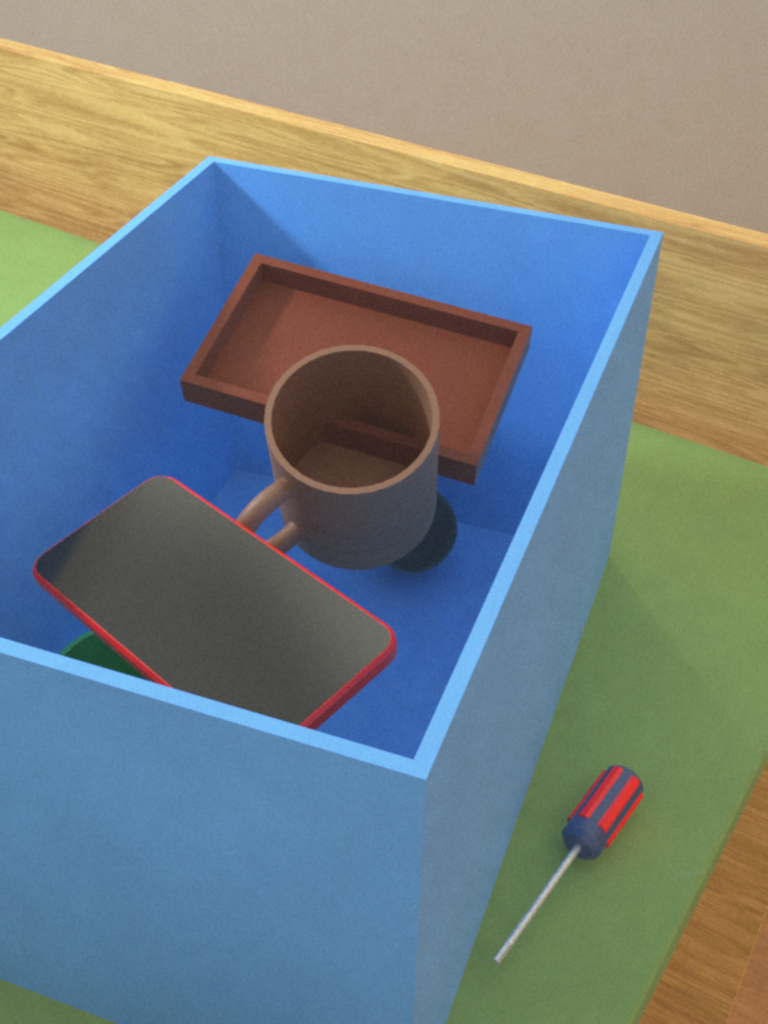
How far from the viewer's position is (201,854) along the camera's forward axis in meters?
0.425

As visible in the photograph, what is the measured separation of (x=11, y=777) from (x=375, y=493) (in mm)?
187

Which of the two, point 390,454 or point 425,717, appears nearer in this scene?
point 390,454

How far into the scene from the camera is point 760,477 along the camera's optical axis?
840 millimetres

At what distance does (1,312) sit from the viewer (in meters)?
1.001

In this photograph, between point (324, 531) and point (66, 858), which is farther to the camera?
point (324, 531)

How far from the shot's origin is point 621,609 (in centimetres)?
73.6

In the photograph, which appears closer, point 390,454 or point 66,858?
point 66,858

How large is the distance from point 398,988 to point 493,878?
15.3cm

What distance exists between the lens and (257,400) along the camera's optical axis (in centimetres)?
61.4

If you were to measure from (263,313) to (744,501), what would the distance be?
355 mm

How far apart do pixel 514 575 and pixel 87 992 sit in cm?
26.6

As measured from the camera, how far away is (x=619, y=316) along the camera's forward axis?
56.8 cm

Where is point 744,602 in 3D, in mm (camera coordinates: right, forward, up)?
(217, 742, -54)

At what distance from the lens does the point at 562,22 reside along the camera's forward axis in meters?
2.607

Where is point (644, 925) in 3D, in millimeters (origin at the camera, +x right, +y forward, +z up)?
(120, 570, -191)

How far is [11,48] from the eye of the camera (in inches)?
43.49
